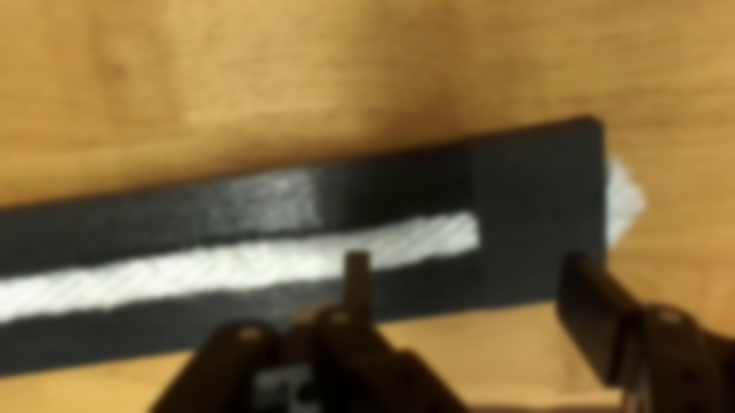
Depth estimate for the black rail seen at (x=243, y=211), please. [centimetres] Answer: 21.4
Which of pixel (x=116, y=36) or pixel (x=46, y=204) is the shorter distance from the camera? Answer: pixel (x=46, y=204)
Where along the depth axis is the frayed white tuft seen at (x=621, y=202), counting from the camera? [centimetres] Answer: 21.7
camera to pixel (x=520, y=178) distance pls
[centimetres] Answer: 21.1
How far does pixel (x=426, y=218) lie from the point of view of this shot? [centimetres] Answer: 21.6
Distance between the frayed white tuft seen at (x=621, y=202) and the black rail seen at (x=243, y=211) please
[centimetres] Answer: 14.5
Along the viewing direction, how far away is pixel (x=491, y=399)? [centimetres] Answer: 29.1
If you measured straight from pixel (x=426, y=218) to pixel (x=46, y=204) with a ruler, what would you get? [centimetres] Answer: 14.4
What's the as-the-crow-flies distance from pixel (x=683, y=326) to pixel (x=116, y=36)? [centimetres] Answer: 24.1
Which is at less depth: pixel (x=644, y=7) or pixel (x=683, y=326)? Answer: pixel (x=683, y=326)
